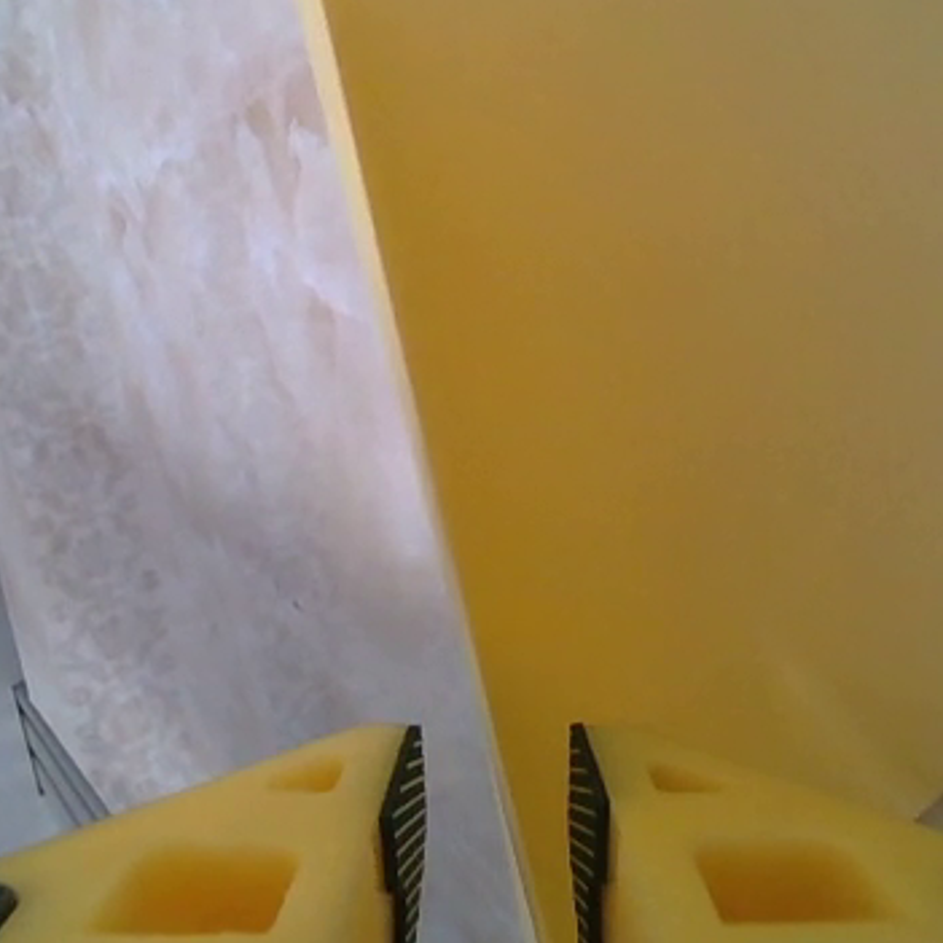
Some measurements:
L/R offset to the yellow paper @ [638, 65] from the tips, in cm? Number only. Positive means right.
+1.5
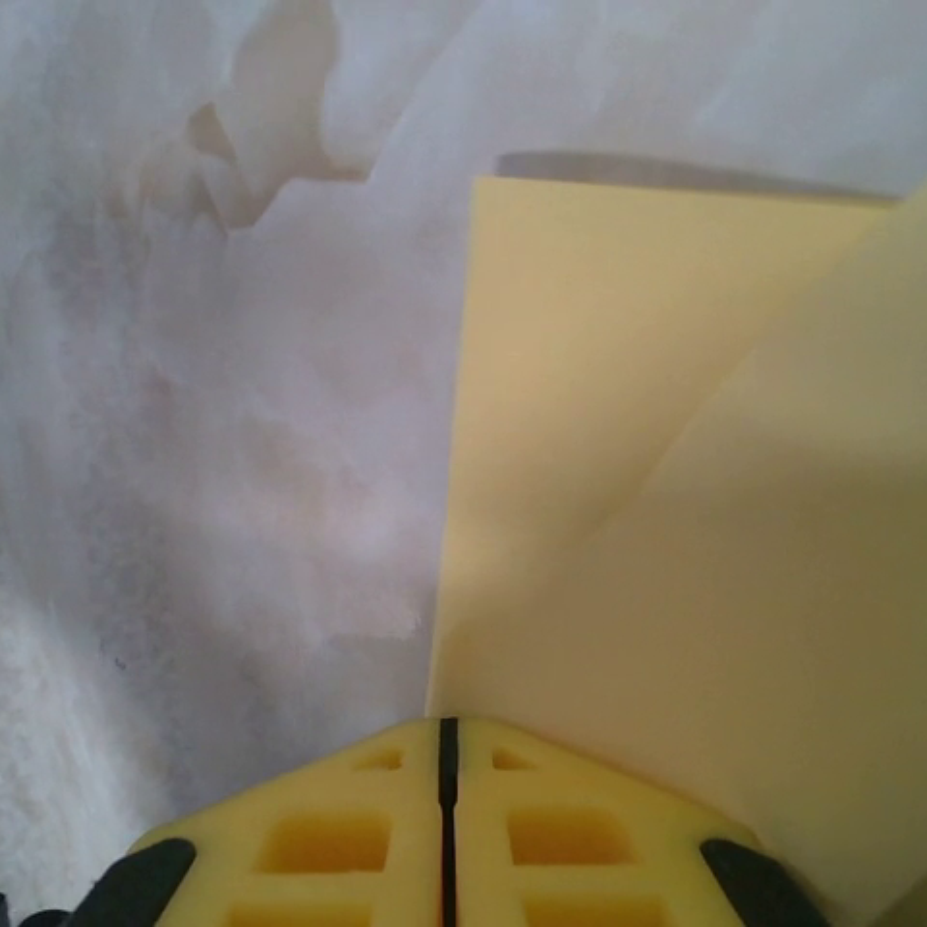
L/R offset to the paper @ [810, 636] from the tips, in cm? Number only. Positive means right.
+2.9
